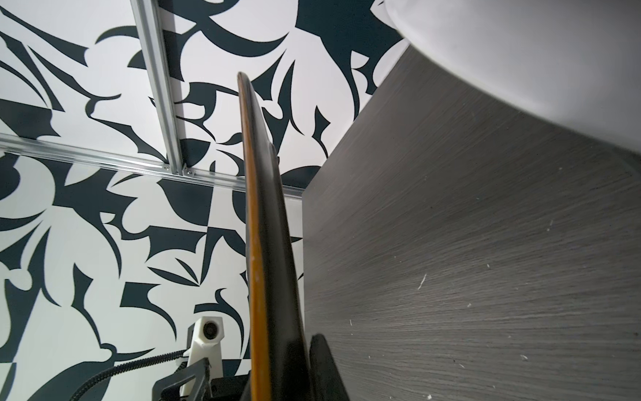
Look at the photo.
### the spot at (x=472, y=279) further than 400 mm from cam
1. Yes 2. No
2.

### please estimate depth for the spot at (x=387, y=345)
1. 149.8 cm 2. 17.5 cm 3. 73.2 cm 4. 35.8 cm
4.

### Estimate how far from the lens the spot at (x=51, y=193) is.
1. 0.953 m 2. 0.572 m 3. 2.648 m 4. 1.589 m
2.

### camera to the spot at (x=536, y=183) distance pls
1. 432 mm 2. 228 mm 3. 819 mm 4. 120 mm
2.

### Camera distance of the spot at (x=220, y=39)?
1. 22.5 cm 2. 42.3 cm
2.

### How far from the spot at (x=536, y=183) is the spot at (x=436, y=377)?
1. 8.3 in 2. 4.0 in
1.

